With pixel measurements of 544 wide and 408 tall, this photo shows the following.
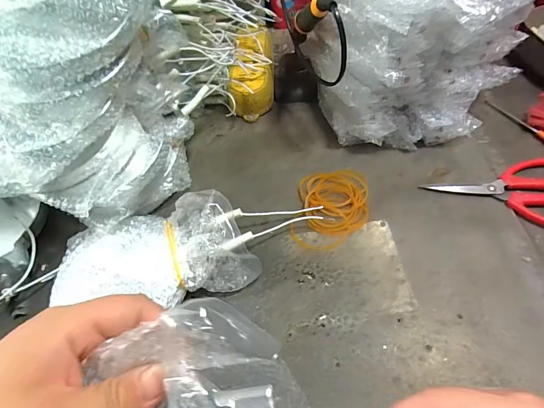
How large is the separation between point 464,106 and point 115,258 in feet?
1.28

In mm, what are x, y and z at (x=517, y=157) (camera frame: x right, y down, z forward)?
(273, -52, 362)

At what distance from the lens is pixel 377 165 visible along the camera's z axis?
1.218ft

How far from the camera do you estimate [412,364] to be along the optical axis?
0.814ft

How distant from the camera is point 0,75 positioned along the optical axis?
0.764 ft

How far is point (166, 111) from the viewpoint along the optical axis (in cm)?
33.4

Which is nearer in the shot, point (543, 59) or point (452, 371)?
point (452, 371)

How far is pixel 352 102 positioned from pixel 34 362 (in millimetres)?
327

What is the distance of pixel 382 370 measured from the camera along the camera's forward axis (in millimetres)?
249

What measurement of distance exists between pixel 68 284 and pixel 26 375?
164 millimetres

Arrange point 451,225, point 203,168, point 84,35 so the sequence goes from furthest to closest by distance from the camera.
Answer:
1. point 203,168
2. point 451,225
3. point 84,35

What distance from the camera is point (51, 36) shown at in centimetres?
24.1

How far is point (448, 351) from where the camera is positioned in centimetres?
25.0

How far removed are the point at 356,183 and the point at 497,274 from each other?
0.15 meters

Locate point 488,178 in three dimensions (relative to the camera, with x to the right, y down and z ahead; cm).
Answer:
(22.7, -2.7, 34.3)

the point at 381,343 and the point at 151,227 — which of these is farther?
the point at 151,227

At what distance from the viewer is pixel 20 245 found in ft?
1.07

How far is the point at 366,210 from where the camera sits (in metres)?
0.33

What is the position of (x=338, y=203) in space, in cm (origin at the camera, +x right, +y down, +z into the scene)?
(6.8, -0.1, 34.0)

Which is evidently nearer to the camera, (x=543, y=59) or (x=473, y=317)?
(x=473, y=317)

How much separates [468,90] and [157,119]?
1.051 feet

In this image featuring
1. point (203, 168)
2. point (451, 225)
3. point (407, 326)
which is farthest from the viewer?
point (203, 168)

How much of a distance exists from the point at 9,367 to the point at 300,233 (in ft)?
0.74
